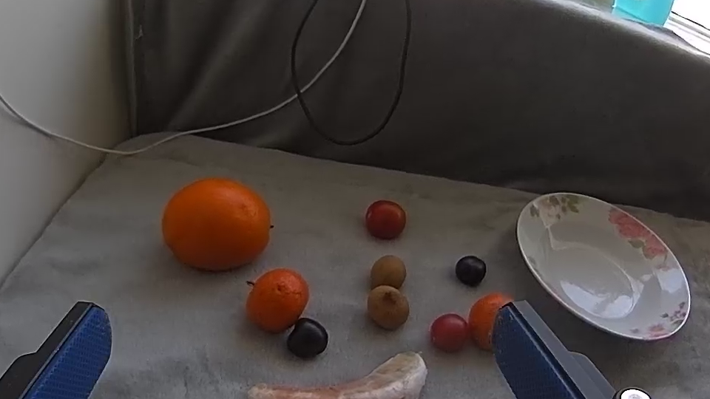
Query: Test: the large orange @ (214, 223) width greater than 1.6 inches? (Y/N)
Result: Y
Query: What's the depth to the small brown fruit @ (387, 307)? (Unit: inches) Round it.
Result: 11
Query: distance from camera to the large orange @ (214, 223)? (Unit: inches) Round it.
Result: 12
